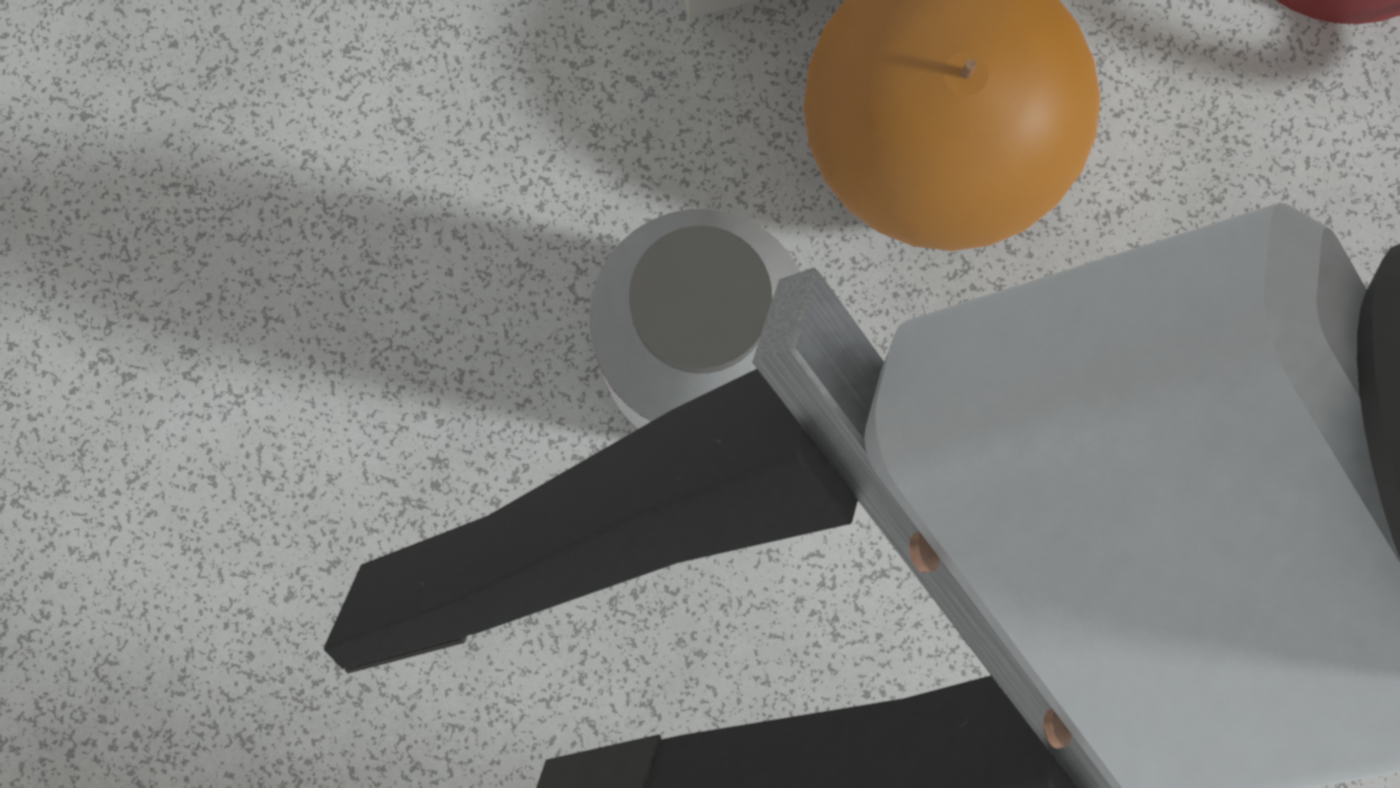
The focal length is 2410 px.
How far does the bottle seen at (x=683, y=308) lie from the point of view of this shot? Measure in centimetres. approx. 50.3 cm
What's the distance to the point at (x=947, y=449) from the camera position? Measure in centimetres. approx. 27.0 cm
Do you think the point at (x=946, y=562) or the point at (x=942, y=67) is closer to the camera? the point at (x=946, y=562)
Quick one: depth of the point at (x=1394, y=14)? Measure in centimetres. approx. 63.6 cm
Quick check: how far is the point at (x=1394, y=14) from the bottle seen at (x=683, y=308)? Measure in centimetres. approx. 24.3 cm
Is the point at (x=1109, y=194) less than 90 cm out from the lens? yes
